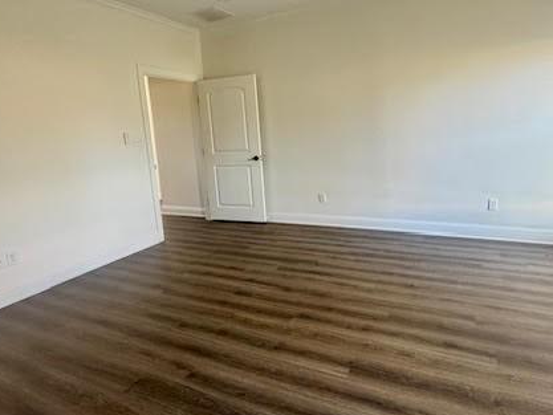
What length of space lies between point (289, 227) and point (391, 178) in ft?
4.90

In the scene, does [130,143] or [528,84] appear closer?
[528,84]

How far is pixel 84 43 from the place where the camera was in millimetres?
3515

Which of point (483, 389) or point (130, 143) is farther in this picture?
point (130, 143)

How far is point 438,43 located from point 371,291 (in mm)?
2712

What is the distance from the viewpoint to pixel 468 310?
243 cm

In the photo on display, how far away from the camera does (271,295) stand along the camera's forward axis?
2.92m

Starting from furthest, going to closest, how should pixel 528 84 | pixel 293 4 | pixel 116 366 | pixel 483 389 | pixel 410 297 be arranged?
1. pixel 293 4
2. pixel 528 84
3. pixel 410 297
4. pixel 116 366
5. pixel 483 389

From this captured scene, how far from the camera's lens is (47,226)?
3389 mm

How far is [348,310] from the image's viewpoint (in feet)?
8.43

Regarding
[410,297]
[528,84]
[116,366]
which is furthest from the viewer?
[528,84]

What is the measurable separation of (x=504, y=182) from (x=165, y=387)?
11.8 feet

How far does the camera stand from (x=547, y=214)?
344cm

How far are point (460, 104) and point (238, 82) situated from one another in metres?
2.76

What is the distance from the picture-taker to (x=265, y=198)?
16.6 feet

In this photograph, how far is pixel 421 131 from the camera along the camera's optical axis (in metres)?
3.86

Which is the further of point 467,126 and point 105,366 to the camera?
point 467,126

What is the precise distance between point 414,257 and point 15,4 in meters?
4.17

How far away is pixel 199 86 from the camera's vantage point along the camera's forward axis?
494cm

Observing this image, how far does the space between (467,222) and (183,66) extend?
4.05 metres

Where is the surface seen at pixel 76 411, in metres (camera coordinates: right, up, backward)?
(-0.97, -0.99, -1.88)

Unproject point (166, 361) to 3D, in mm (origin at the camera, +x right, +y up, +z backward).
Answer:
(-636, -893, -2210)

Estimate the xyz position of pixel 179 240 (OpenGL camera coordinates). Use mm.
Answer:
(-1191, -395, -4566)
